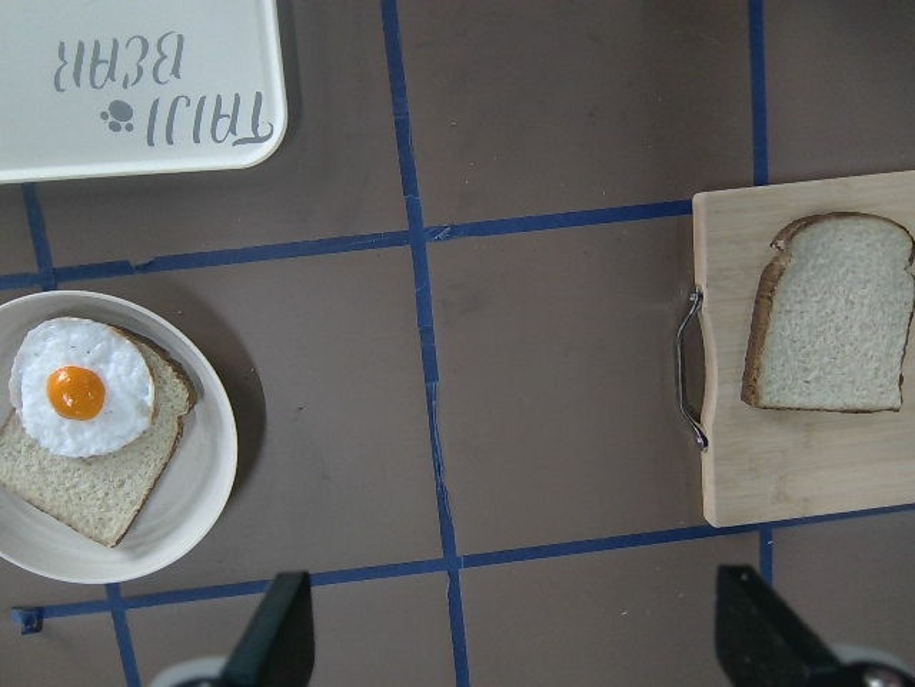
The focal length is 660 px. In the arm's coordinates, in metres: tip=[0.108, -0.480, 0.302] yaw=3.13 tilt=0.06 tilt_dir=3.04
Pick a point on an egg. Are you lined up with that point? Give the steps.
Egg: pixel (80, 379)
Going straight down, the gripper lands at: (454, 375)
Offset right in the picture ≈ -0.239 m
Offset up in the picture ≈ 0.009 m
Picture right, in the arm's axes = (cos(yaw), sin(yaw)) = (cos(3.13), sin(3.13)) = (-1.000, 0.012)
Picture up, in the arm's axes = (-sin(yaw), cos(yaw)) = (-0.012, -1.000)
Move = offset right × picture right + offset up × picture up = -0.239 × (-1.000, 0.012) + 0.009 × (-0.012, -1.000) = (0.239, -0.012) m
Goal = tip + move = (0.108, -0.480) + (0.239, -0.012) = (0.347, -0.492) m
Length of the move = √(0.239² + (-0.012)²) = 0.239 m
Lined up (within 0.02 m)? 0.239 ≥ 0.02, so no
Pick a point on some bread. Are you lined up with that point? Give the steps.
Bread: pixel (837, 286)
Going straight down, the gripper lands at: (454, 375)
Offset right in the picture ≈ 0.255 m
Offset up in the picture ≈ 0.057 m
Picture right, in the arm's axes = (cos(yaw), sin(yaw)) = (cos(3.13), sin(3.13)) = (-1.000, 0.012)
Picture up, in the arm's axes = (-sin(yaw), cos(yaw)) = (-0.012, -1.000)
Move = offset right × picture right + offset up × picture up = 0.255 × (-1.000, 0.012) + 0.057 × (-0.012, -1.000) = (-0.256, -0.054) m
Goal = tip + move = (0.108, -0.480) + (-0.256, -0.054) = (-0.148, -0.534) m
Length of the move = √((-0.256)² + (-0.054)²) = 0.262 m
Lined up (within 0.02 m)? 0.262 ≥ 0.02, so no
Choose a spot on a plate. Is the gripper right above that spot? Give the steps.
Plate: pixel (189, 497)
Going straight down, the gripper lands at: (454, 375)
Offset right in the picture ≈ -0.186 m
Offset up in the picture ≈ -0.079 m
Picture right, in the arm's axes = (cos(yaw), sin(yaw)) = (cos(3.13), sin(3.13)) = (-1.000, 0.012)
Picture up, in the arm's axes = (-sin(yaw), cos(yaw)) = (-0.012, -1.000)
Move = offset right × picture right + offset up × picture up = -0.186 × (-1.000, 0.012) + (-0.079) × (-0.012, -1.000) = (0.187, 0.077) m
Goal = tip + move = (0.108, -0.480) + (0.187, 0.077) = (0.295, -0.403) m
Length of the move = √(0.187² + 0.077²) = 0.202 m
Lined up (within 0.02 m)? 0.202 ≥ 0.02, so no
